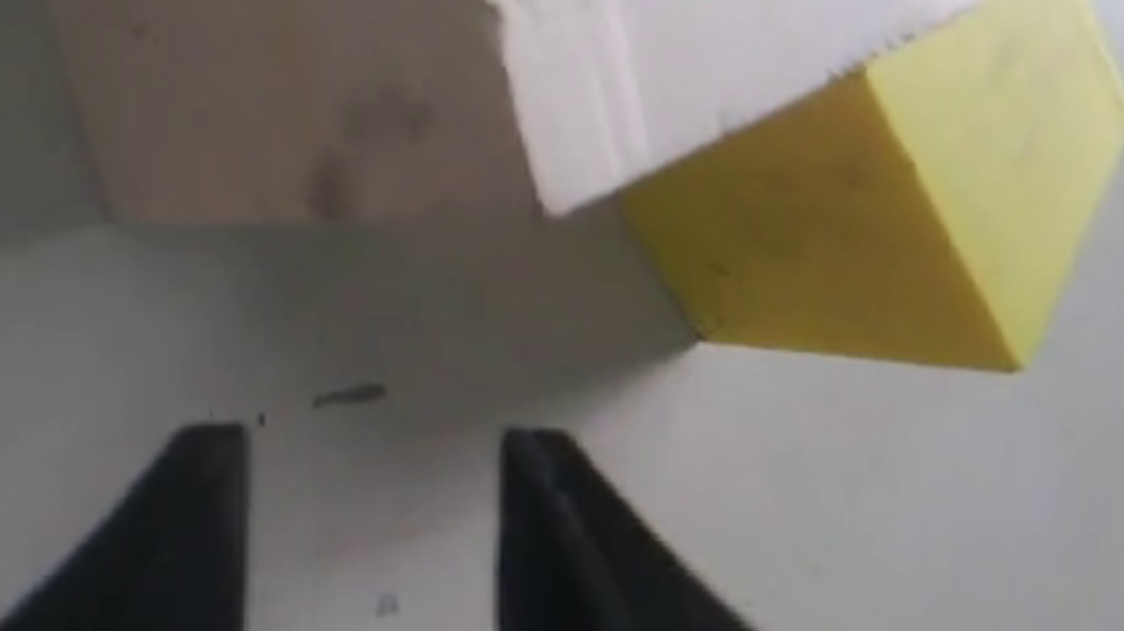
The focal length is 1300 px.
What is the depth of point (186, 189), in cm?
15.3
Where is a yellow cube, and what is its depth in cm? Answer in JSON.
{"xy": [899, 216], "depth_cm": 18.9}
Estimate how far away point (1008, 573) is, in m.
0.311
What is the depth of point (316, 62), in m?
0.123
